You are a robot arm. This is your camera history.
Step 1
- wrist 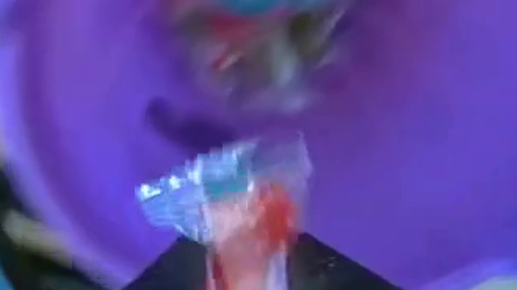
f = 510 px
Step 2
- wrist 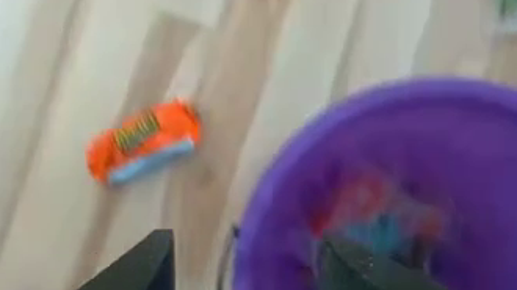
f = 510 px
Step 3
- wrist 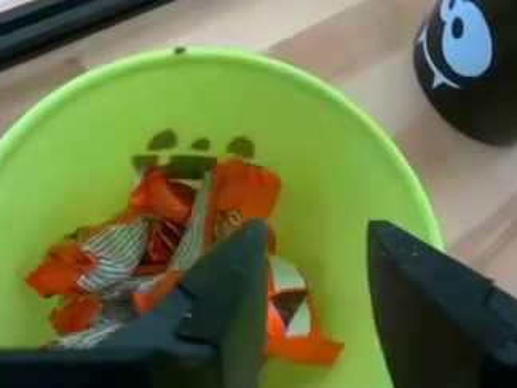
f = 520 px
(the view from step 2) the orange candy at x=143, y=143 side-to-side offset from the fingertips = Left: 2 inches.
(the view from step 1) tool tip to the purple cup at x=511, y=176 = 4 inches.
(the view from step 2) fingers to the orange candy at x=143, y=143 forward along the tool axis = 9 inches.
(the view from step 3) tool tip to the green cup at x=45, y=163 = 4 inches.
